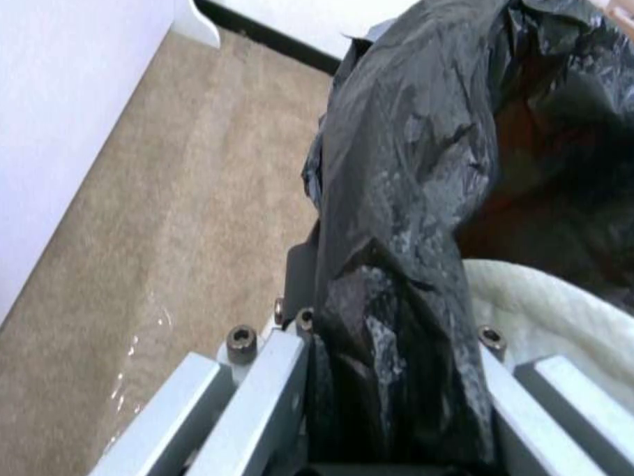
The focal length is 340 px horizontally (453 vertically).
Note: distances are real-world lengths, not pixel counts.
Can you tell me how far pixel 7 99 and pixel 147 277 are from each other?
0.802ft

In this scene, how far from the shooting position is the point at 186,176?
26.47 inches

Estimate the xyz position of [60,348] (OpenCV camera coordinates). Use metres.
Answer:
(-0.338, 0.109, 0.435)

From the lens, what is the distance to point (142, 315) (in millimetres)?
497

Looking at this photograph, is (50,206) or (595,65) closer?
(595,65)

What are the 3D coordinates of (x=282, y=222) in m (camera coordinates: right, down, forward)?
(-0.071, -0.024, 0.704)

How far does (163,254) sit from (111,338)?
0.133 m

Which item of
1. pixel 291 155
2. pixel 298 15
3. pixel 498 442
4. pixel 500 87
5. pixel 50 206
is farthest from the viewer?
pixel 298 15

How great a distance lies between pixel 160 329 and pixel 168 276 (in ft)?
0.242

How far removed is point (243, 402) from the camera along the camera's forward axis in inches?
2.97

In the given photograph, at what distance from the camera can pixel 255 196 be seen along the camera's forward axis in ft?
2.342

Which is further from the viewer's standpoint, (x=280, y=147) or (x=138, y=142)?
(x=280, y=147)

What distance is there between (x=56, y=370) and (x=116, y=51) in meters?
0.430

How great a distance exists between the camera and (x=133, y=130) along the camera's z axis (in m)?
0.684

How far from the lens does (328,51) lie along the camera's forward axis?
1110 millimetres

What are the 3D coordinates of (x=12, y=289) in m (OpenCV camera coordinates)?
(-0.385, 0.050, 0.418)

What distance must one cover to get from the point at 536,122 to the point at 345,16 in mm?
999

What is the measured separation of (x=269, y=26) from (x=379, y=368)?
1122mm

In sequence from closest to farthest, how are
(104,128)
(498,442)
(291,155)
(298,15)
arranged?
(498,442), (104,128), (291,155), (298,15)

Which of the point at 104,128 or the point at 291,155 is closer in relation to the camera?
the point at 104,128

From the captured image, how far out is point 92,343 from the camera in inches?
17.79

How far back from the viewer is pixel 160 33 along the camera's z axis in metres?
0.842

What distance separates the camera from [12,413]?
38.3 centimetres
